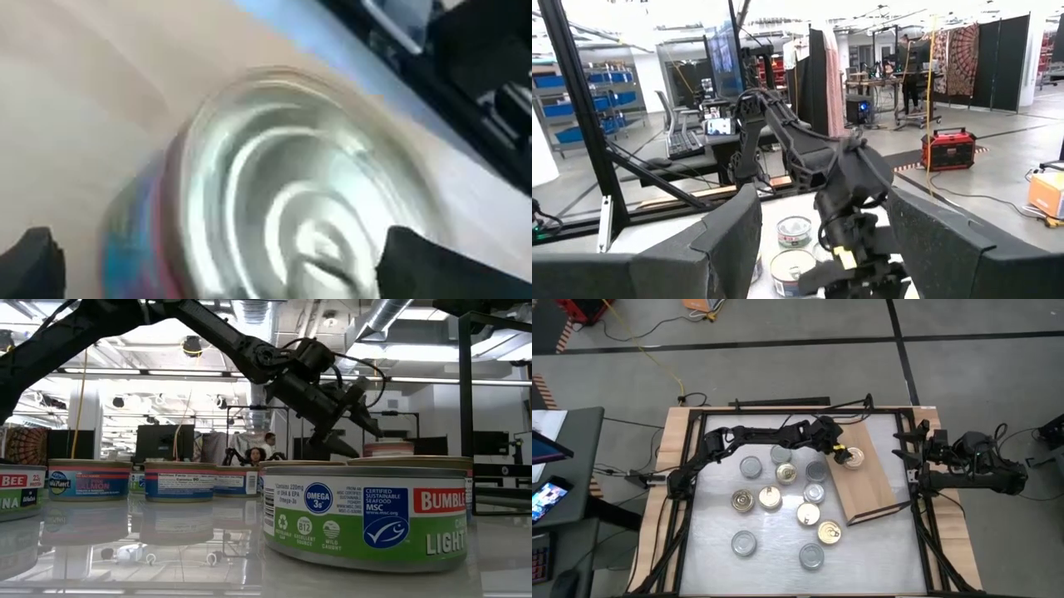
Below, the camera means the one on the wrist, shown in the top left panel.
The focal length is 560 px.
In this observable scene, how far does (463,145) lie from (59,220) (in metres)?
0.317

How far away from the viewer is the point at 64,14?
5.84 inches

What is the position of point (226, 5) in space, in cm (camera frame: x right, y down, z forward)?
(-1.5, -5.2, 20.2)

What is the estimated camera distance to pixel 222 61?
187 mm

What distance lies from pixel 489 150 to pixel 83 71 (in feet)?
1.036

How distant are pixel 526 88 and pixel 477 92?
6.2 centimetres

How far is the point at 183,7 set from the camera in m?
0.186

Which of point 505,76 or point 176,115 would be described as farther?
point 505,76

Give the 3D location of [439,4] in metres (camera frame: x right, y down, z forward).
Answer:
(0.112, -0.096, 0.395)

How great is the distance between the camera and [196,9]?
0.190 meters

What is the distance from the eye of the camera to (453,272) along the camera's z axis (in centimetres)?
8.9

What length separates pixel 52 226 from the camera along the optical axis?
0.121 m

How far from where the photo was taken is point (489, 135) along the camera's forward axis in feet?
1.278

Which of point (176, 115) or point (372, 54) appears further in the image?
point (372, 54)

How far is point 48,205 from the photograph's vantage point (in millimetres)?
123

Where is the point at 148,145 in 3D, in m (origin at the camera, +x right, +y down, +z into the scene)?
(-0.032, -0.001, 0.150)

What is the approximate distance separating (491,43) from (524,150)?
0.282ft

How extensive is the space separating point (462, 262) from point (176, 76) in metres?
0.103

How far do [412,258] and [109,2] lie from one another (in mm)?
114

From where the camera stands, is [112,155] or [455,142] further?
[455,142]

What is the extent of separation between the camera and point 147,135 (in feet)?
0.494
